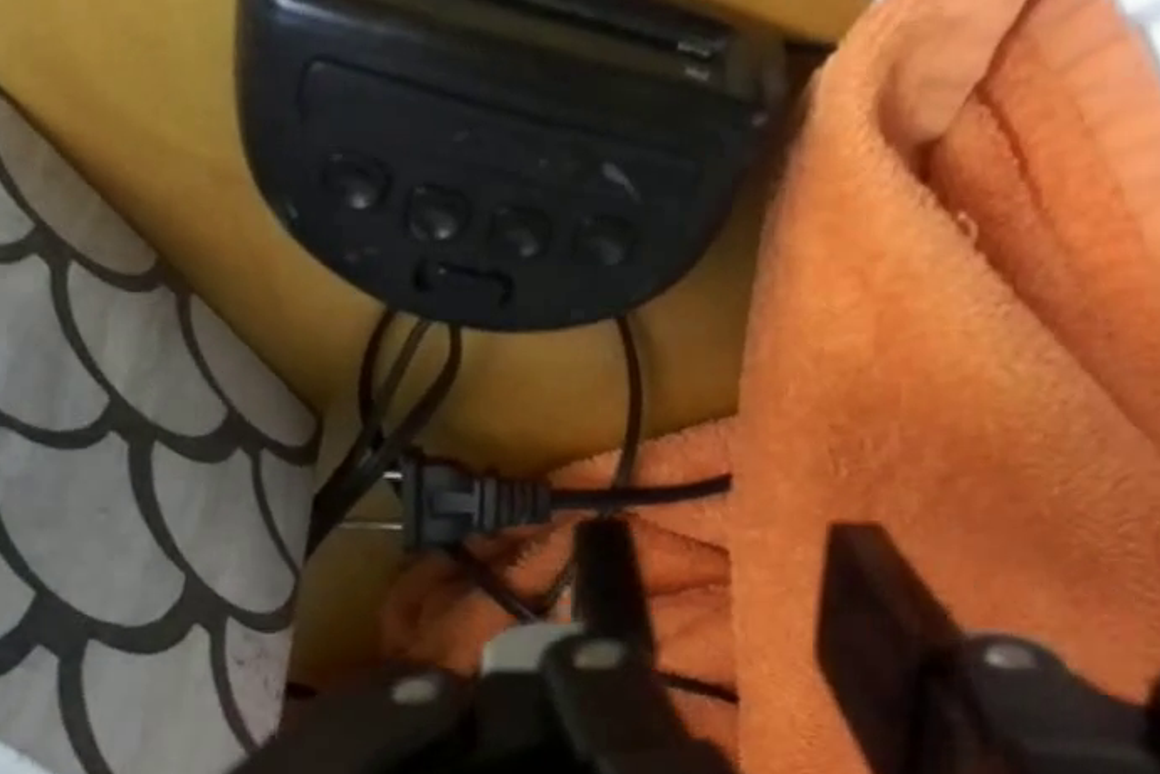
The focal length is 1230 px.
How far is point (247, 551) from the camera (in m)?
0.255
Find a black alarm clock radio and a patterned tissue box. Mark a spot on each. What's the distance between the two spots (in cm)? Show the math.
Black alarm clock radio: pixel (507, 116), depth ≈ 20.8 cm
Patterned tissue box: pixel (36, 452), depth ≈ 21.4 cm
Difference across the image ≈ 10.0 cm
Depth difference = 21.4 − 20.8 = 0.6 cm
Total distance = √(difference across the image² + depth difference²) = √(10.0² + 0.6²) = 10.0 cm
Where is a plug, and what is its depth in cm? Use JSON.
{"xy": [472, 504], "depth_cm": 29.8}
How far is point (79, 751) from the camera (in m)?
0.193
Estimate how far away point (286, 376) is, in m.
0.301
